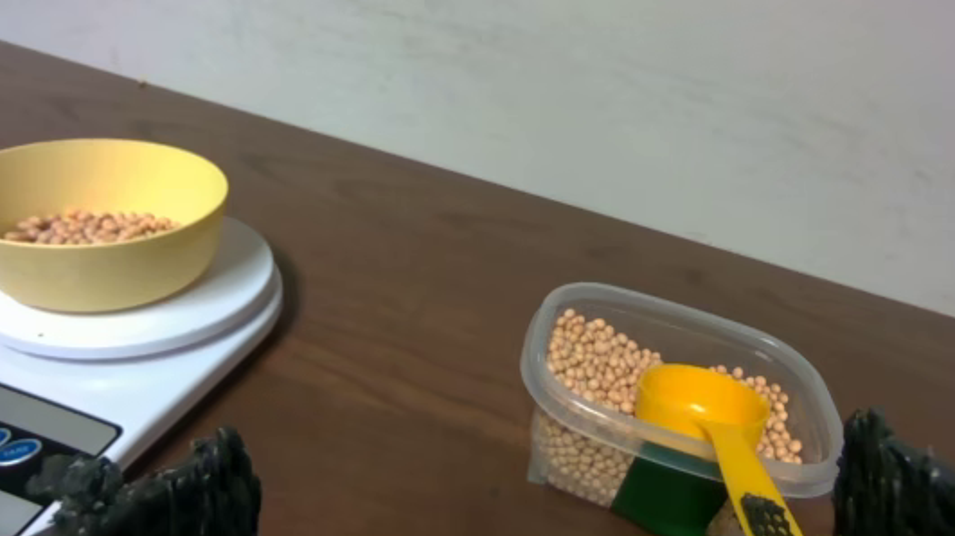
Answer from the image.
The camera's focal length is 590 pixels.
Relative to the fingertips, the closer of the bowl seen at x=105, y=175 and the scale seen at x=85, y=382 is the scale.
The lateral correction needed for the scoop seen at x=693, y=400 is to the right.
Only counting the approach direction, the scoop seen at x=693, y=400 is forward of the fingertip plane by 7 inches.
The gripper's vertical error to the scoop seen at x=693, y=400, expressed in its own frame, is 4 inches down.
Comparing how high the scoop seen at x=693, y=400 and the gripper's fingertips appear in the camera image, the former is higher.
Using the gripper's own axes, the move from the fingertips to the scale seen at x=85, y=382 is 8 inches left, 3 inches down and 6 inches forward.
